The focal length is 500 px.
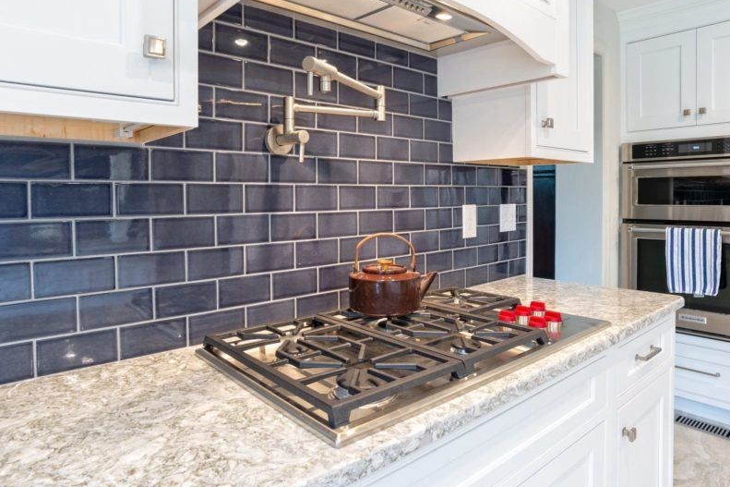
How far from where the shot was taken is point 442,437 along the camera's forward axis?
0.81 m

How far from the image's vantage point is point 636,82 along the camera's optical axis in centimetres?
290

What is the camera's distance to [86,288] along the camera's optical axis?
1.04 meters

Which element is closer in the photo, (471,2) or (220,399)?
(220,399)

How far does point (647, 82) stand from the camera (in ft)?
9.37

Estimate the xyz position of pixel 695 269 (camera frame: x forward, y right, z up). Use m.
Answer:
(2.60, 1.75, -0.14)

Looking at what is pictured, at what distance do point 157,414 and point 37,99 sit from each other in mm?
504

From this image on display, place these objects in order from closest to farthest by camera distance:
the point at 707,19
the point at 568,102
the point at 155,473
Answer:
the point at 155,473, the point at 568,102, the point at 707,19

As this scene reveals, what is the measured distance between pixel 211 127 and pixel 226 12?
0.91 ft

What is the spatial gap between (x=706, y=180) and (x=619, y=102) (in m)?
0.69

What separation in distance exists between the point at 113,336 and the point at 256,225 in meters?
0.41

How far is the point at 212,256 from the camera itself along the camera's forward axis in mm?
1217

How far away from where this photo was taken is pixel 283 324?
1.25 metres

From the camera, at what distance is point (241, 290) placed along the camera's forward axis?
127 cm

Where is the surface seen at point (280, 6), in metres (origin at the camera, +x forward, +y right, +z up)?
(1.24, -0.21, 0.60)

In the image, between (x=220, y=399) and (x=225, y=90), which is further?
(x=225, y=90)

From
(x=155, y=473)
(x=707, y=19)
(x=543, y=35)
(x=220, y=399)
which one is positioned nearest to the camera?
(x=155, y=473)

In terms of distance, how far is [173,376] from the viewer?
3.27 feet

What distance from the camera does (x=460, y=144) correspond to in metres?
1.82

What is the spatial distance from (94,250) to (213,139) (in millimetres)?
364

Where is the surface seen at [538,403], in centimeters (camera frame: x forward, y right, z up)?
(105, 37, -33)

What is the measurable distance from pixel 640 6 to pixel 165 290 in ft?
9.95

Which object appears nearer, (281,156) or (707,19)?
(281,156)
